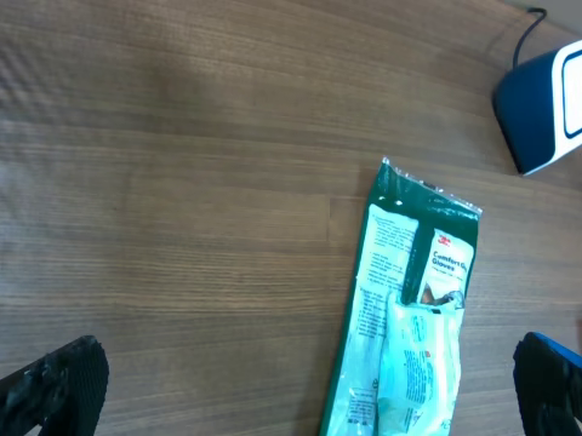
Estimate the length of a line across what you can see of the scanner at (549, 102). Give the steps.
Physical size: about 14.3 cm
Endpoints: (520, 173), (575, 42)
Size in the image = sqrt((575 - 520)^2 + (173 - 42)^2) = 142 px
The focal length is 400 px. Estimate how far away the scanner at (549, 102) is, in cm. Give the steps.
Depth = focal length * physical size / size in the image = 400 * 14.3 / 142 = 40.3 cm
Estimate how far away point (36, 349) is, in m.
0.249
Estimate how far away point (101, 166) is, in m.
0.280
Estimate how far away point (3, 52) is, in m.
0.265
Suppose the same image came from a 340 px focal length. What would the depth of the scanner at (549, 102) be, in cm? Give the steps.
Depth = focal length * physical size / size in the image = 340 * 14.3 / 142 = 34.2 cm
